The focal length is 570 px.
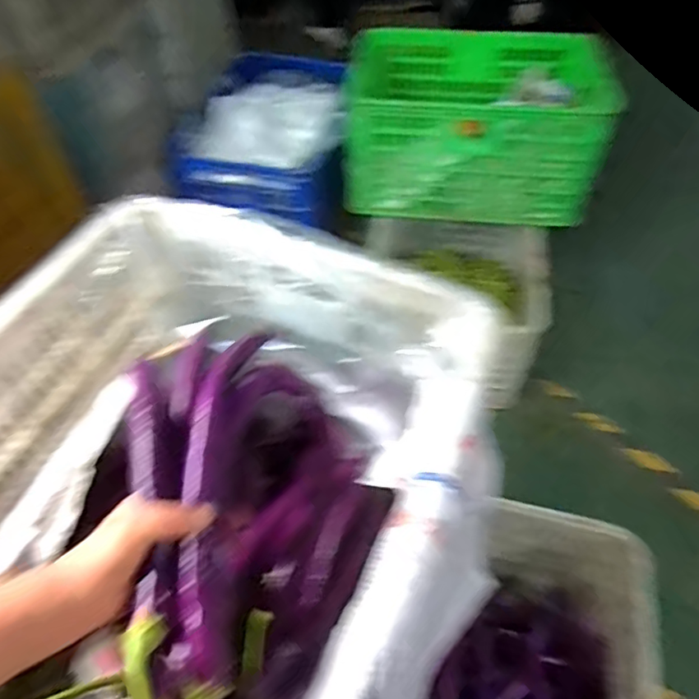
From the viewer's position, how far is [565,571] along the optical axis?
1.055 meters

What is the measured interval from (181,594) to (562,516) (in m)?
0.792

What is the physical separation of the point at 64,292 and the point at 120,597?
301 mm

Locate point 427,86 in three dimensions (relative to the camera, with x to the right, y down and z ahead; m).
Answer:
(0.216, -0.729, 1.577)

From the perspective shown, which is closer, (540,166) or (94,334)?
(94,334)

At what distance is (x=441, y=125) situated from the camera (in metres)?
1.396

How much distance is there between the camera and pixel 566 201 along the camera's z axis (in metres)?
1.419

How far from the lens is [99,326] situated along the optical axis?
628mm

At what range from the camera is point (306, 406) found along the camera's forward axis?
69.2 centimetres

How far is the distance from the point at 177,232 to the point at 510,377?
36.95 inches

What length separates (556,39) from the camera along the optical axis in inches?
60.25

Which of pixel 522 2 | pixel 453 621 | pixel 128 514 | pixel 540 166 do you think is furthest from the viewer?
pixel 522 2

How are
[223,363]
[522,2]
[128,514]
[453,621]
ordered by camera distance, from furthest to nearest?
[522,2], [453,621], [223,363], [128,514]

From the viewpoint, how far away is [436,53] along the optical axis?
1.579 metres

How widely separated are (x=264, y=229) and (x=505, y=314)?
3.222ft

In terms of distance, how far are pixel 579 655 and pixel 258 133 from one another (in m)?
1.506

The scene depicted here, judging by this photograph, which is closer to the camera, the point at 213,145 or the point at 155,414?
the point at 155,414

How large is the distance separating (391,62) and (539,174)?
52.0 cm

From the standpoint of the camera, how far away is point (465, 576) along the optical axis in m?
0.582

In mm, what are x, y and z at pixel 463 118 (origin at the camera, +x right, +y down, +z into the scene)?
(276, -562, 1378)

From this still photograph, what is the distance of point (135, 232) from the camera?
584 millimetres

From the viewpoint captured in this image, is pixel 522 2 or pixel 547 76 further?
pixel 522 2

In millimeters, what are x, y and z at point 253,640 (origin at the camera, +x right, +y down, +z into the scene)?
(-88, 268, 523)
